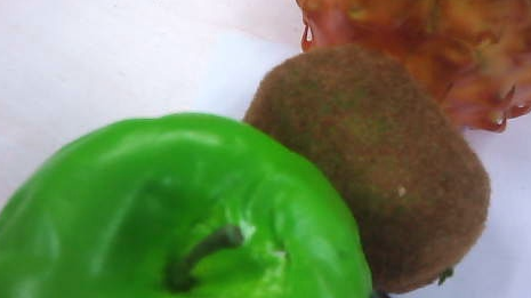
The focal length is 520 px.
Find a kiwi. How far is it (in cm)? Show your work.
Position in the image: (346, 106)
Opposite edges: (298, 56), (458, 262)
Apparent span = √((458 − 298)² + (262 − 56)²) = 261 px
Actual span ≈ 6.3 cm
Depth = focal length × actual span / apparent span = 520 × 6.3 / 261 = 12.6 cm
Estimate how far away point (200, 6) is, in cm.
23.2
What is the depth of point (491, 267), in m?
0.15
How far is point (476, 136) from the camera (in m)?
0.19
